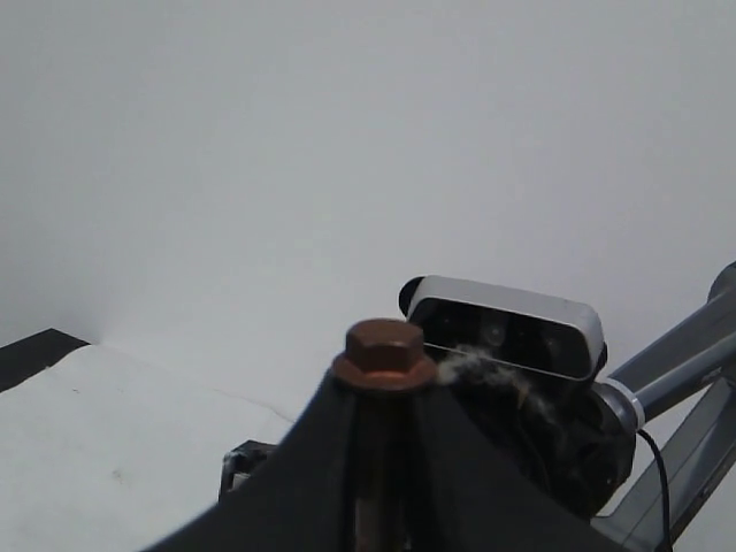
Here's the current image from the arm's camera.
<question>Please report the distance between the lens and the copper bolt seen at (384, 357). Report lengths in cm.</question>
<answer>I'd say 10.9 centimetres.</answer>
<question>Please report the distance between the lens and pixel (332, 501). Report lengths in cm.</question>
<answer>I'd say 7.1 centimetres.</answer>
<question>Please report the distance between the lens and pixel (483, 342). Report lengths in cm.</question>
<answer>I'd say 23.1 centimetres.</answer>
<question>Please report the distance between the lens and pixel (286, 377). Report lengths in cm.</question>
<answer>I'd say 71.8 centimetres.</answer>
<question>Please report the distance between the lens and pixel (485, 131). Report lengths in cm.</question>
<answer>I'd say 57.0 centimetres.</answer>
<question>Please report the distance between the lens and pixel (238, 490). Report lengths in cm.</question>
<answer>I'd say 7.4 centimetres.</answer>
